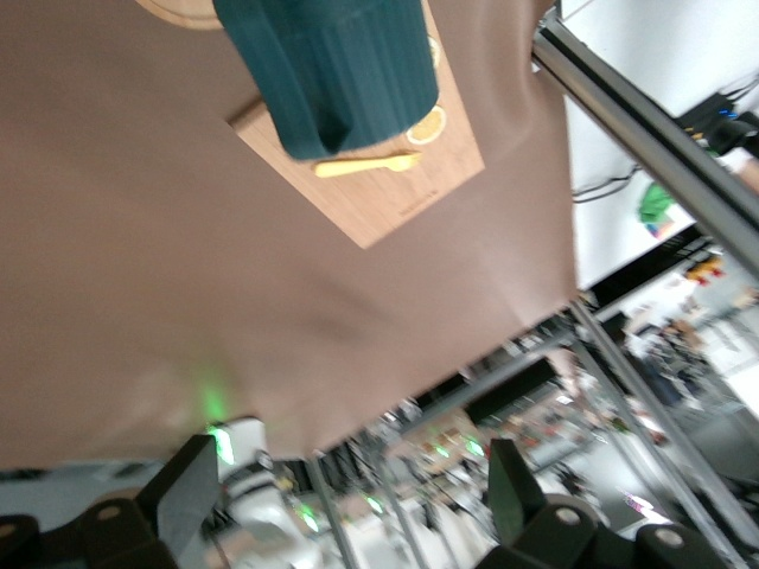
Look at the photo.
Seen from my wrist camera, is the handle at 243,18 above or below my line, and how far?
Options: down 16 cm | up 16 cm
up 16 cm
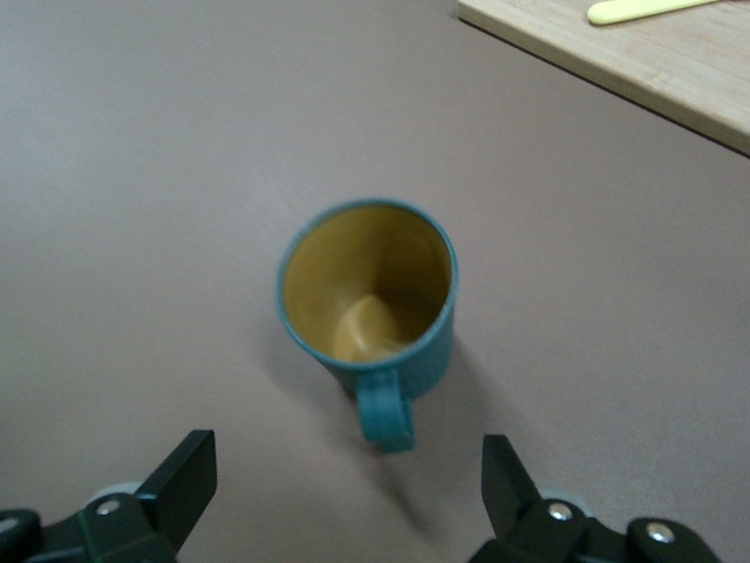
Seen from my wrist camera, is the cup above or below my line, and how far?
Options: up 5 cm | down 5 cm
up 5 cm
